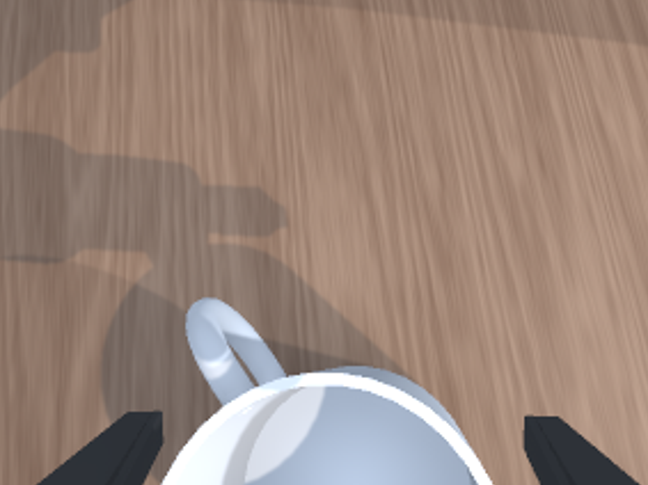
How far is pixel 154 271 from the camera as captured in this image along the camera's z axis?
0.27 metres

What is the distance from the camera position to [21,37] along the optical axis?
0.972 feet

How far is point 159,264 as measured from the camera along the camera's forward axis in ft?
0.87

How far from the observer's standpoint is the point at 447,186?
253 mm

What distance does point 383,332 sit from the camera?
0.25 m

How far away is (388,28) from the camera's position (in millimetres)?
269
